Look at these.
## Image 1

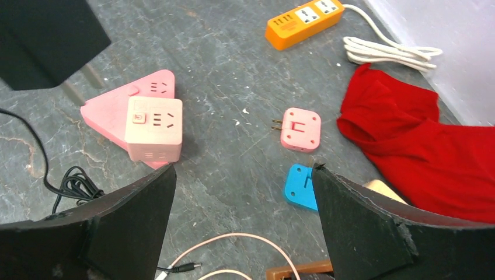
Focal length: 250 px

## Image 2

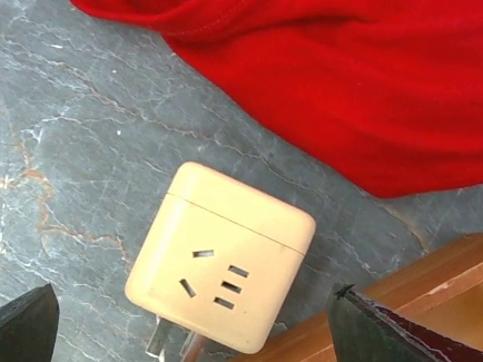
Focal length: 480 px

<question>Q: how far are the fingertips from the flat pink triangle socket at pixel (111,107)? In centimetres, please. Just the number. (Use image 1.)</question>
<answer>25.9</answer>
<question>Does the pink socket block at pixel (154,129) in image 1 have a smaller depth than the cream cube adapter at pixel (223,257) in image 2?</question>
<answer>No</answer>
